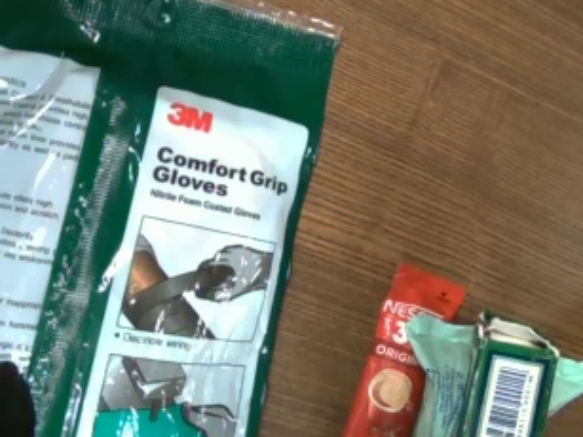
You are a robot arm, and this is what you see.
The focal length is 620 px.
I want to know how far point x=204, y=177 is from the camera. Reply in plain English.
About 22.9 centimetres.

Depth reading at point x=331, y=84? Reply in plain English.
Point x=331, y=84 sits about 25.5 centimetres away.

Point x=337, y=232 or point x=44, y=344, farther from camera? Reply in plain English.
It's point x=337, y=232.

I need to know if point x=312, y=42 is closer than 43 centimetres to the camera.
yes

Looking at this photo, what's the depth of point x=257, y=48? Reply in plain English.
Roughly 24.5 centimetres from the viewpoint.

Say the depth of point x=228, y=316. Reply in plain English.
I'd estimate 23.3 centimetres.

